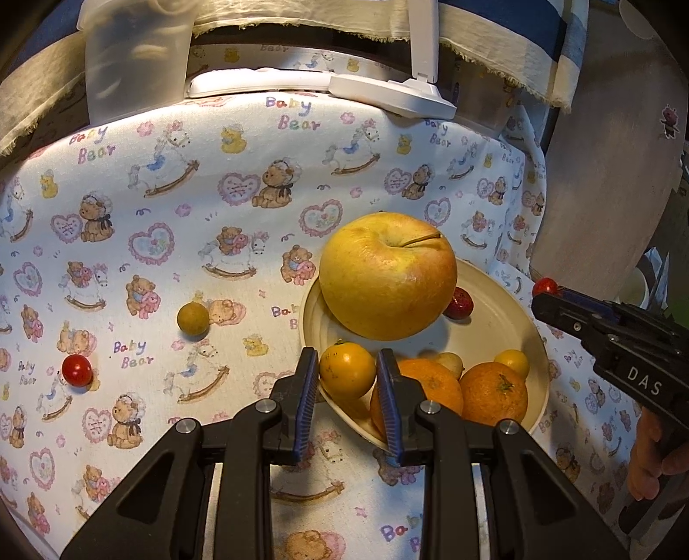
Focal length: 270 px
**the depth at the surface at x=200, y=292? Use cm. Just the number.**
18.6

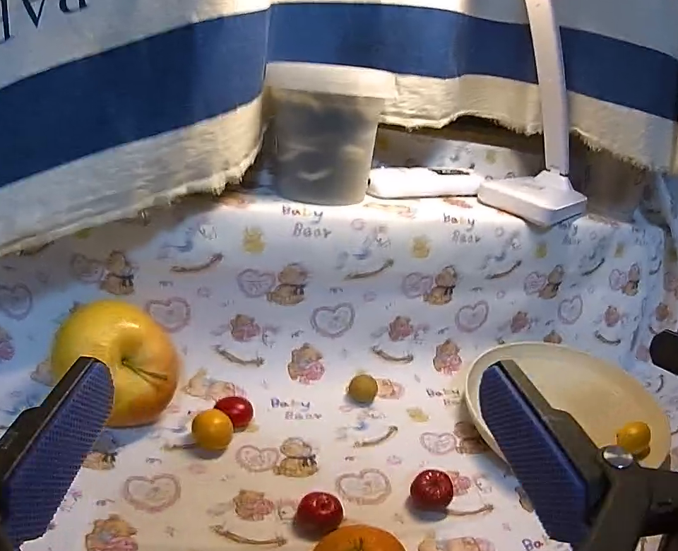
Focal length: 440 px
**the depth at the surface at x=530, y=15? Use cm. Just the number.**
31.0

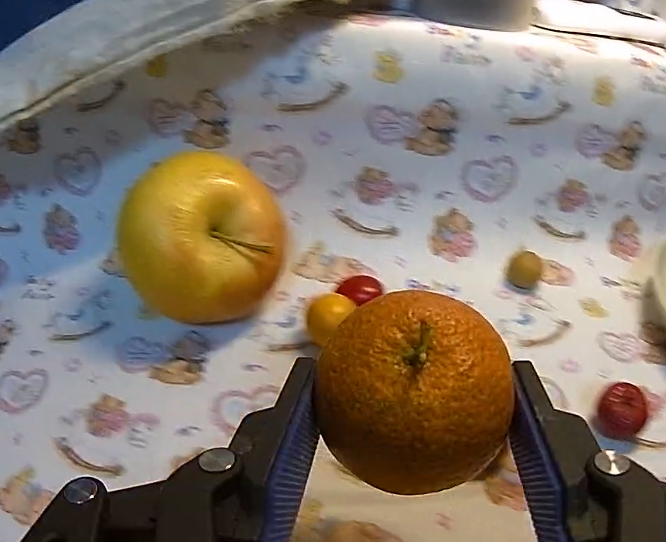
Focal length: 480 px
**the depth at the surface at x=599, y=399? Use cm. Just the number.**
18.7

